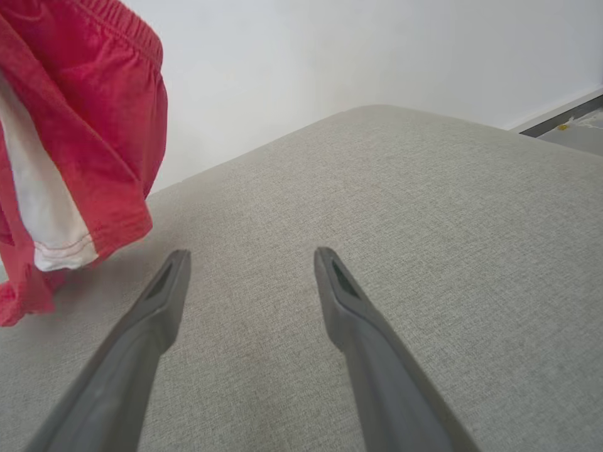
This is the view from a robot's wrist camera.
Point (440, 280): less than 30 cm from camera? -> Yes.
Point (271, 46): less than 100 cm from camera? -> Yes.
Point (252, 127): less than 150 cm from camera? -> Yes.
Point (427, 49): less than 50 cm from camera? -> No.
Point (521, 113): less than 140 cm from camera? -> Yes.
